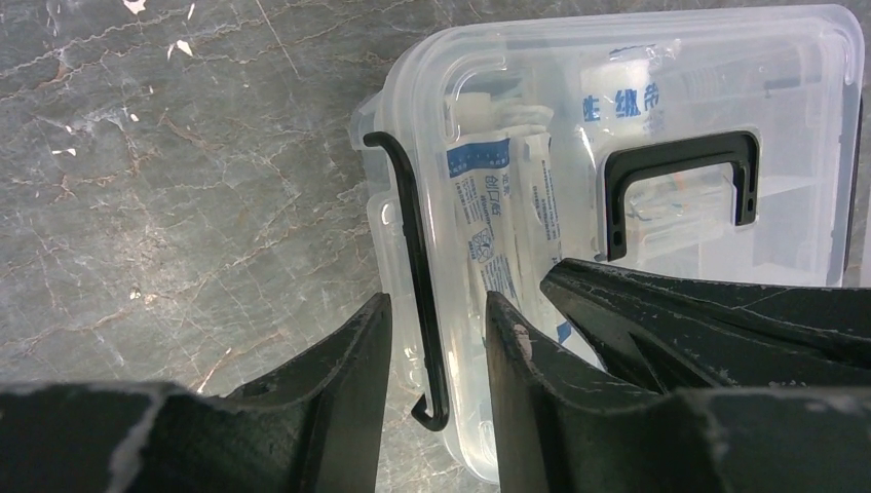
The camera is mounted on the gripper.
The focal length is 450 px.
How far are the gripper fingertips from the black handle at (x=657, y=159)? Use a full sentence.

The gap from the gripper tips to the black handle at (x=657, y=159) is around 9.8 centimetres.

